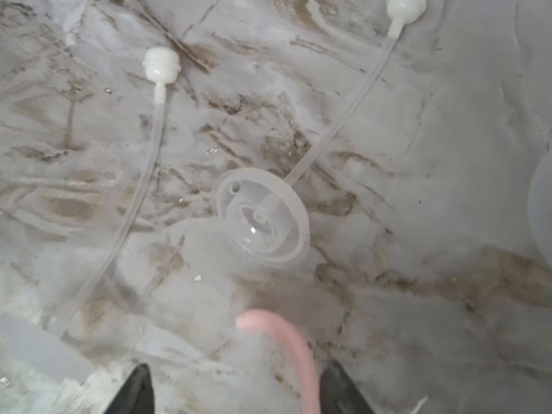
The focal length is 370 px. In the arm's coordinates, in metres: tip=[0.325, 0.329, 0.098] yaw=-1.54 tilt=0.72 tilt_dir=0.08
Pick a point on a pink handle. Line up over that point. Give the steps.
Pink handle: pixel (295, 343)
Going straight down, the gripper lands at: (247, 336)
Gap right in the picture ≈ 0.021 m
Gap up in the picture ≈ -0.002 m
Picture right, in the arm's axes = (cos(yaw), sin(yaw)) = (cos(-1.54), sin(-1.54)) = (0.031, -1.000)
Picture up, in the arm's axes = (-sin(yaw), cos(yaw)) = (1.000, 0.031)
Move = gap right · picture right + gap up · picture up = 0.021 · (0.031, -1.000) + (-0.002) · (1.000, 0.031) = (-0.001, -0.021) m
Goal = tip + move = (0.325, 0.329) + (-0.001, -0.021) = (0.324, 0.308) m
Distance to move = √((-0.001)² + (-0.021)²) = 0.021 m
Lined up already (within 0.02 m)? 0.021 ≥ 0.02, so no
